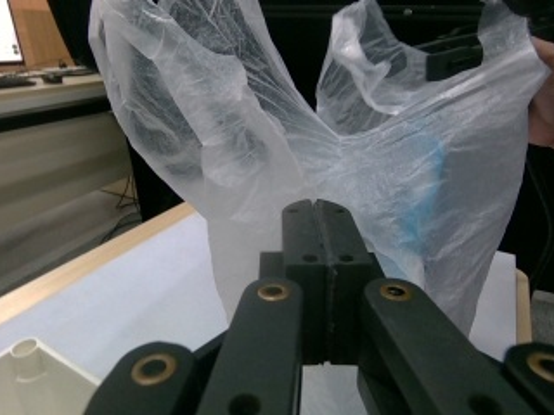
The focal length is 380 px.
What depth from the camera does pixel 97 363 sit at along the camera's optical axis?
0.369 meters

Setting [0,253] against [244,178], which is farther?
[0,253]

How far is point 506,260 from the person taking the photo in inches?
21.69

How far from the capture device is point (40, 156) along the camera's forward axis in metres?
1.506

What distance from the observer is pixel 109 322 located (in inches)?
16.54

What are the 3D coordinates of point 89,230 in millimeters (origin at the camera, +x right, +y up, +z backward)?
(-959, -119, -1911)

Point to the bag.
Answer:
(359, 156)

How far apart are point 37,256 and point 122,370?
195.6 centimetres

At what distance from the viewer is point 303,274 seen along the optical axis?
0.267 ft

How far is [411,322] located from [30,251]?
2028 millimetres

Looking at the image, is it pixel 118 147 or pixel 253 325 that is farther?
pixel 118 147

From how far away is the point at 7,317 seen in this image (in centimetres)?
44.2

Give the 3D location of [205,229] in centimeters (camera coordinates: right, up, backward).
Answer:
(-11.7, -3.5, -61.4)

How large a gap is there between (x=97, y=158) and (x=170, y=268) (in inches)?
57.46

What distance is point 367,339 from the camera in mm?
76

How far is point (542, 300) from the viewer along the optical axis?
57.59 inches

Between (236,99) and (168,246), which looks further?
(168,246)

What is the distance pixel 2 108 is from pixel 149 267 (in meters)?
0.954
